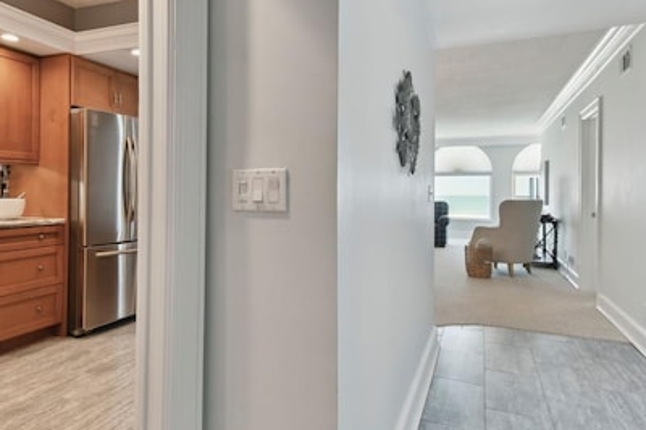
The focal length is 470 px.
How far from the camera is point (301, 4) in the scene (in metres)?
1.16

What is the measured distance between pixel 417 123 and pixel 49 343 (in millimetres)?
3075

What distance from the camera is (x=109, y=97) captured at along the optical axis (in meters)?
3.88

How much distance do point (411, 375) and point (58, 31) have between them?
3.35 m

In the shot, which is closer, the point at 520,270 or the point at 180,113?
the point at 180,113

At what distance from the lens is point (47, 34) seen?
3.25m

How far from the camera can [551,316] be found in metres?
4.63

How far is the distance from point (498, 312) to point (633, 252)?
1269 mm

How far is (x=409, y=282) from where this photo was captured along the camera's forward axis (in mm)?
2379

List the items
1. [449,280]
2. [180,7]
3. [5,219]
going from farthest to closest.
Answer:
[449,280]
[5,219]
[180,7]

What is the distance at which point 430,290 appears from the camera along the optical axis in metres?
3.37

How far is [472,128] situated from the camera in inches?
385

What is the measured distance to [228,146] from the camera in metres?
1.24

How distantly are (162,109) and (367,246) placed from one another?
2.39ft

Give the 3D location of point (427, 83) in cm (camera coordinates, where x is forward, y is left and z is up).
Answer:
(308, -65, 84)

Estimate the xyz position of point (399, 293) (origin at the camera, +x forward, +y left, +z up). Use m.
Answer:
(2.09, -0.32, -0.33)

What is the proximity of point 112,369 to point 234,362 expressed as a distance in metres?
2.13

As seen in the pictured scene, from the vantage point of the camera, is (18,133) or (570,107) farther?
(570,107)

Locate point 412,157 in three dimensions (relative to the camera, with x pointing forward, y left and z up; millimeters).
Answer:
(2294, -414, 275)

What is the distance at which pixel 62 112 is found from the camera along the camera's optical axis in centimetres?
349

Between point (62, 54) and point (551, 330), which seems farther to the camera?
point (551, 330)

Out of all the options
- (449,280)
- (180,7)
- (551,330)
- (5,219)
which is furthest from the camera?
(449,280)

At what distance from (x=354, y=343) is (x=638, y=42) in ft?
12.1
